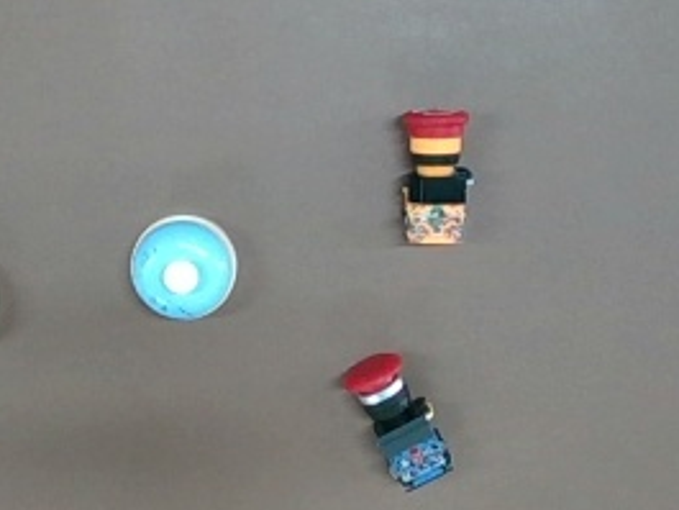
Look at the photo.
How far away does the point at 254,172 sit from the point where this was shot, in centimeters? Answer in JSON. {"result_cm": 60.3}
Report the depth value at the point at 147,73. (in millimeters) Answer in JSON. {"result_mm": 590}
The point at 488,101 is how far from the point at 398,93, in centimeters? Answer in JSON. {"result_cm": 5.4}
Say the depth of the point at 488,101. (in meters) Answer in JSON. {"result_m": 0.604}
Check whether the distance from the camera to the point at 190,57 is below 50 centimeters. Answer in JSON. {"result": false}
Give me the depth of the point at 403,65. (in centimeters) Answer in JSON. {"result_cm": 59.8}
